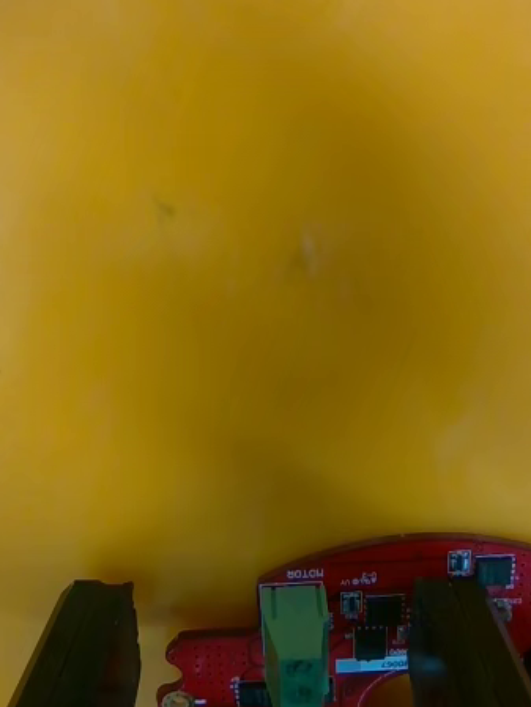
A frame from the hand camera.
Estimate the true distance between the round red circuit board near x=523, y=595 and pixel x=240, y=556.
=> approximately 0.048 m
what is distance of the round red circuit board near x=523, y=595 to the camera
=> approximately 0.105 m
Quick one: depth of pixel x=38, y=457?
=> approximately 0.094 m
